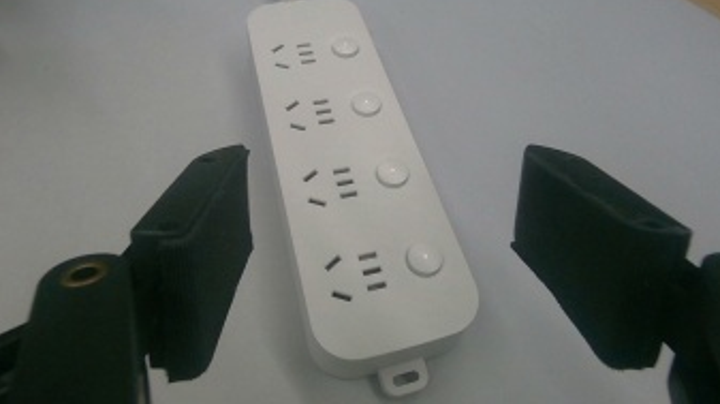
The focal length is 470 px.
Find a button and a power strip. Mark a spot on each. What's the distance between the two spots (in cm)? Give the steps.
Button: at (421, 257), depth ≈ 18.6 cm
Power strip: at (387, 291), depth ≈ 17.8 cm
Difference across the image ≈ 1.8 cm
Depth difference = 18.6 - 17.8 = 0.8 cm
Straight-line distance = √(difference across the image² + depth difference²) = √(1.8² + 0.8²) = 2.0 cm
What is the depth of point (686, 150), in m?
0.267
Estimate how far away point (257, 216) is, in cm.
22.9
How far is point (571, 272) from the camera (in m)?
0.085
